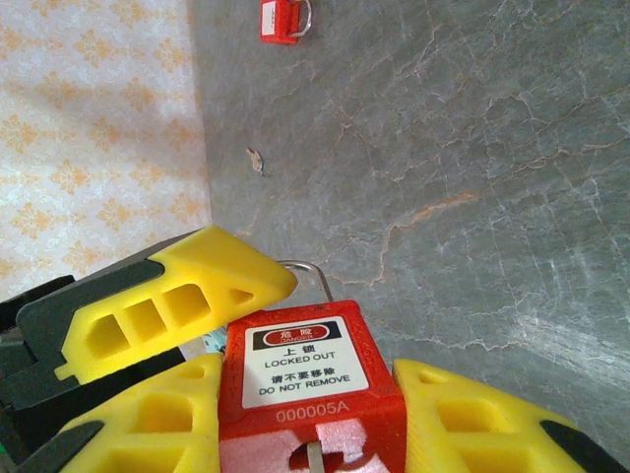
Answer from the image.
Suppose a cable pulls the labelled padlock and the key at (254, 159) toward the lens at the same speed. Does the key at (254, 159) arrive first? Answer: no
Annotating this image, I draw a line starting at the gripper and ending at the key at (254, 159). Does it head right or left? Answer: left
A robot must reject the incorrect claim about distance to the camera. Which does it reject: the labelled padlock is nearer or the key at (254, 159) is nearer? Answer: the key is nearer
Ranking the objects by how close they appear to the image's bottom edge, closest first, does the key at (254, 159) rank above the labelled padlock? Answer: no
